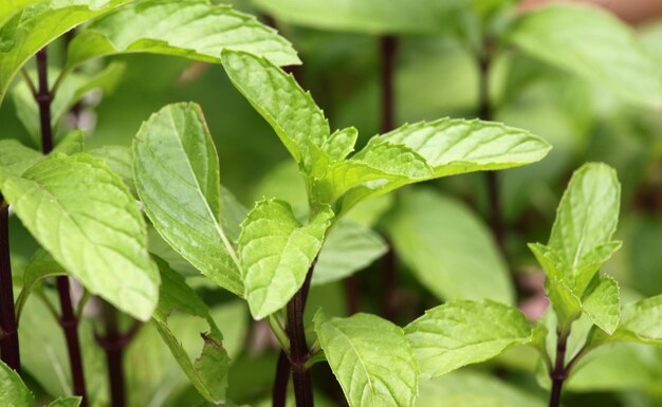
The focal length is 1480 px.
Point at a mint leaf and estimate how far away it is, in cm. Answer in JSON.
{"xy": [184, 190], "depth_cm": 32.8}
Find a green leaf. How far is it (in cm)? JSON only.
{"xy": [429, 156], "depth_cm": 31.7}
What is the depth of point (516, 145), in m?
0.32
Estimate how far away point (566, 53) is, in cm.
48.6
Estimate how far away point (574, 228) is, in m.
0.35
